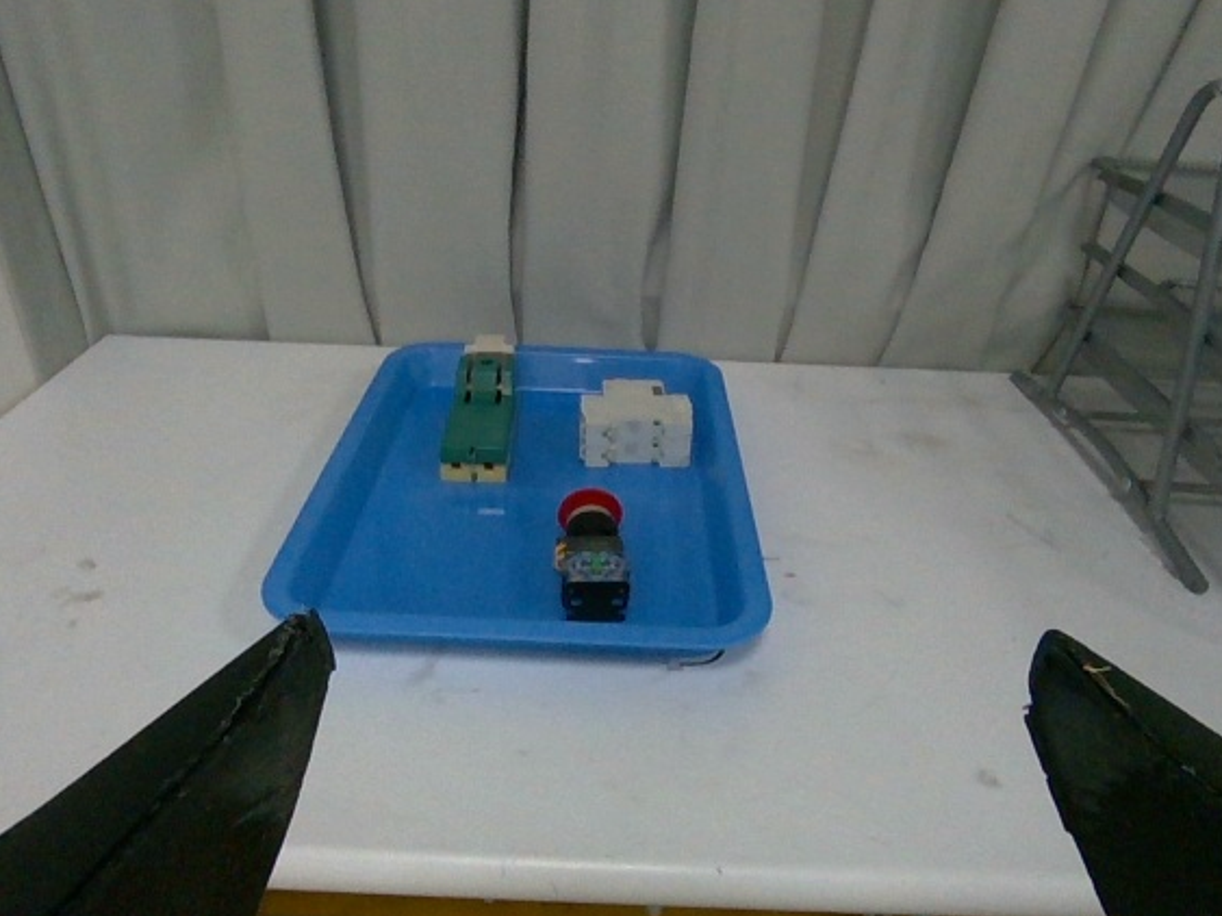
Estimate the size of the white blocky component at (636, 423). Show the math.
Physical size ~ 7.5 cm
Opposite edges: (580, 423), (691, 423)
Apparent size = 691 - 580 = 111 px
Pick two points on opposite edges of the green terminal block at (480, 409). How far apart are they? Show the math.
Physical size ~ 4.3 cm
Opposite edges: (452, 407), (512, 413)
Apparent size = sqrt((512 - 452)**2 + (413 - 407)**2) = 60 px
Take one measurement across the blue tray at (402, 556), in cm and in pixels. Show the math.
Physical size ~ 26.1 cm
Opposite edges: (314, 485), (750, 509)
Apparent size = sqrt((750 - 314)**2 + (509 - 485)**2) = 437 px
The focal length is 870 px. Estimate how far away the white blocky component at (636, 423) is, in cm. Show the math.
Depth = focal length * physical size / apparent size = 870 * 7.5 / 111 = 58.8 cm
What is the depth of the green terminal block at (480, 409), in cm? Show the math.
Depth = focal length * physical size / apparent size = 870 * 4.3 / 60 = 62.4 cm
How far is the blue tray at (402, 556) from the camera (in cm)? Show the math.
Depth = focal length * physical size / apparent size = 870 * 26.1 / 437 = 52.0 cm
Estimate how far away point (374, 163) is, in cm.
64.3
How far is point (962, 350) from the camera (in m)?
0.74
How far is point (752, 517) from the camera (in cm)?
51.3
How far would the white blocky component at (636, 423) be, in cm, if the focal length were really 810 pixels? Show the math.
Depth = focal length * physical size / apparent size = 810 * 7.5 / 111 = 54.7 cm
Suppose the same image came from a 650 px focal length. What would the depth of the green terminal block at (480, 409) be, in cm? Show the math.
Depth = focal length * physical size / apparent size = 650 * 4.3 / 60 = 46.6 cm
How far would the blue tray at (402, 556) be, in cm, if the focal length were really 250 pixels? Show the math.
Depth = focal length * physical size / apparent size = 250 * 26.1 / 437 = 14.9 cm
